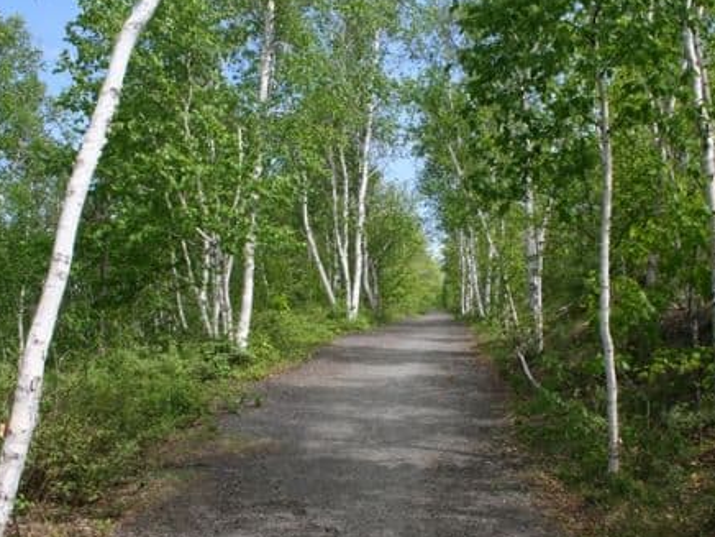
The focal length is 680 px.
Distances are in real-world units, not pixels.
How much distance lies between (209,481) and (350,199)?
958 inches

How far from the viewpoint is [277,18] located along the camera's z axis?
1595 cm

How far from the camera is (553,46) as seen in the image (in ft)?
22.5

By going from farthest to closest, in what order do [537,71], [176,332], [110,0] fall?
1. [176,332]
2. [110,0]
3. [537,71]

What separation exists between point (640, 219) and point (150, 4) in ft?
20.2

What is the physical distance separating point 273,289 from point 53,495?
2182 cm

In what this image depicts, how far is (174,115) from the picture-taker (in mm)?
13823

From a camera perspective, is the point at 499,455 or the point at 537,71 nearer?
the point at 537,71

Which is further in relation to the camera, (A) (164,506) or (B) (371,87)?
(B) (371,87)

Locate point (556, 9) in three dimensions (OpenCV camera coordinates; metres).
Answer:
(1.99, -2.58, 6.73)

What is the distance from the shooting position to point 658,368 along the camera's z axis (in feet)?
23.3

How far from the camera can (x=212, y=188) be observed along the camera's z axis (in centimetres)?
1361

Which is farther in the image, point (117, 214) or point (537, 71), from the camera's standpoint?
point (117, 214)

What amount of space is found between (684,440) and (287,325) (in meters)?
12.3

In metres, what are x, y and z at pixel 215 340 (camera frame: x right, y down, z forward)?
(-2.99, 1.53, 14.49)

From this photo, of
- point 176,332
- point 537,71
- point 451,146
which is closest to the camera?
point 537,71

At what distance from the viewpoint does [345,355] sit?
17531mm

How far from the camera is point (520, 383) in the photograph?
41.6 feet

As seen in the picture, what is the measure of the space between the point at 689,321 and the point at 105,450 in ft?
26.1

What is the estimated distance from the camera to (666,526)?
5.71 m

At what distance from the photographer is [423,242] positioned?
4345cm

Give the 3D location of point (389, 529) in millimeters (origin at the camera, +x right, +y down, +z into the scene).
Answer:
(305, 2471, 6398)

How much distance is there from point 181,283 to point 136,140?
4016mm
